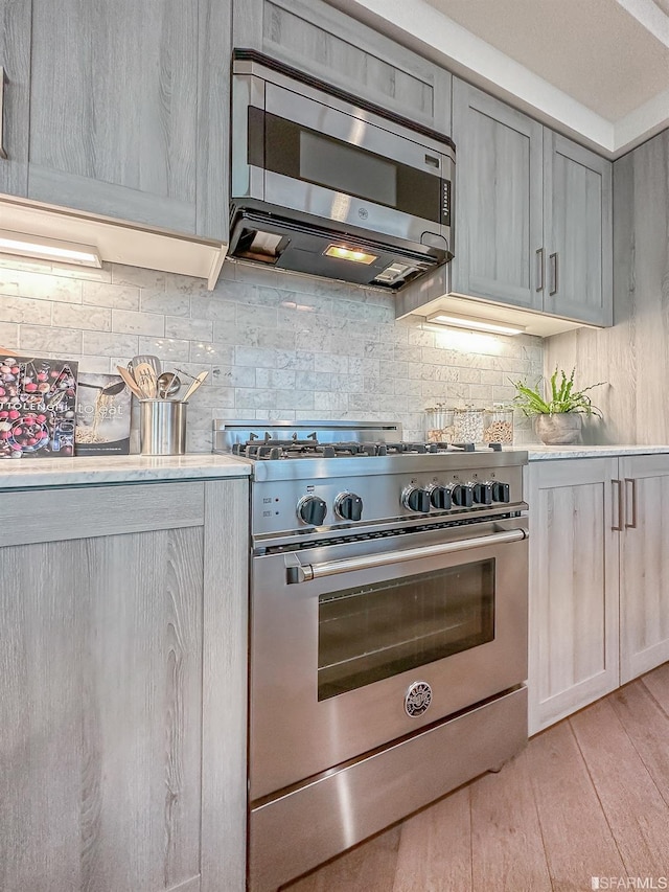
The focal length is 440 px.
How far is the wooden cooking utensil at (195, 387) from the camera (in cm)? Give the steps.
Edges: (208, 371), (182, 401)
Real size ~ 13.3 cm
Size in the image = sqrt((208 - 182)**2 + (401 - 371)**2) = 40 px
Distance = focal length * real size / size in the image = 440 * 13.3 / 40 = 146.3 cm
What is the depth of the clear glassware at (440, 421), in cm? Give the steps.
Edges: (439, 404), (439, 443)
Real size ~ 17.5 cm
Size in the image = 443 - 404 = 39 px
Distance = focal length * real size / size in the image = 440 * 17.5 / 39 = 197.4 cm
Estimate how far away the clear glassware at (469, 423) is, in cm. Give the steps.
Edges: (469, 406), (469, 443)
Real size ~ 16.4 cm
Size in the image = 443 - 406 = 37 px
Distance = focal length * real size / size in the image = 440 * 16.4 / 37 = 195.0 cm
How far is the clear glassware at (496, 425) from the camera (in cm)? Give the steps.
Edges: (500, 405), (500, 445)
Real size ~ 17.9 cm
Size in the image = 445 - 405 = 40 px
Distance = focal length * real size / size in the image = 440 * 17.9 / 40 = 196.9 cm
